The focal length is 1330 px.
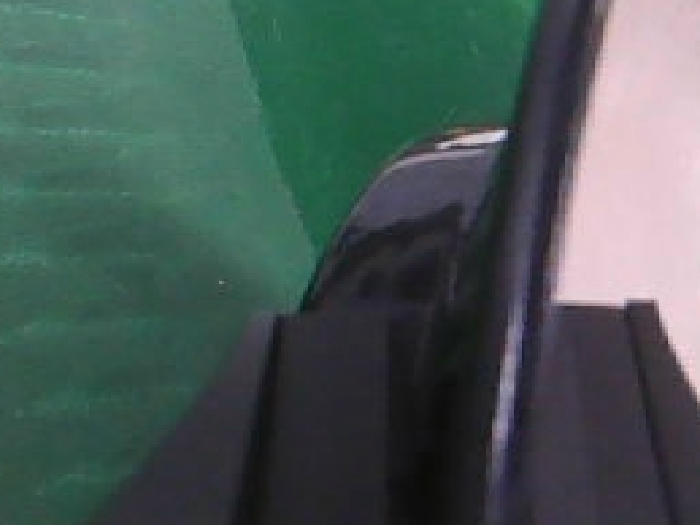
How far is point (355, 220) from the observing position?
217mm

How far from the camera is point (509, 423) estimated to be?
8.7cm

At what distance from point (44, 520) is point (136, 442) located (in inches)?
1.33

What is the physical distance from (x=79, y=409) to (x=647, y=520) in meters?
0.300

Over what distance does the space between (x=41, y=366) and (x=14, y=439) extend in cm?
2.1

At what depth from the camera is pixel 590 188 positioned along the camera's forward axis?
0.554 feet

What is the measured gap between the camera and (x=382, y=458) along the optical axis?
0.304ft

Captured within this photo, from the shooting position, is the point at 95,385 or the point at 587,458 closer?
the point at 587,458

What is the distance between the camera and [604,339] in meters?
0.103

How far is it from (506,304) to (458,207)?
11.6 centimetres

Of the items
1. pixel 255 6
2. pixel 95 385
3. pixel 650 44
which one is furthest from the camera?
pixel 255 6

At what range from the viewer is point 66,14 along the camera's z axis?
1.362ft

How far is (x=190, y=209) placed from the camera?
417 mm

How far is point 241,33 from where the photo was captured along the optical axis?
1.505 feet

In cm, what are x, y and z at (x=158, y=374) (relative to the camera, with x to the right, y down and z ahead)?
(-5.4, 3.1, 38.9)

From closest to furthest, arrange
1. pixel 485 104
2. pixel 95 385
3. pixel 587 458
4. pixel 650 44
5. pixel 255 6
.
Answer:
pixel 587 458 → pixel 650 44 → pixel 95 385 → pixel 255 6 → pixel 485 104

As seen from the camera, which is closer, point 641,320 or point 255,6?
point 641,320

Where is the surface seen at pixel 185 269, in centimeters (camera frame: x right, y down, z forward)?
(-4.9, 0.2, 40.8)

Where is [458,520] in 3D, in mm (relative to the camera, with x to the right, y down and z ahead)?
(7, 16, 85)

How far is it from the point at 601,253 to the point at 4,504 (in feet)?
0.720

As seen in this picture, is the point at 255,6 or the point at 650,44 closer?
the point at 650,44

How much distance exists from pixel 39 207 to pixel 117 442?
6.9cm

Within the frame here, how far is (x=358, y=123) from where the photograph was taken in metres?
0.476
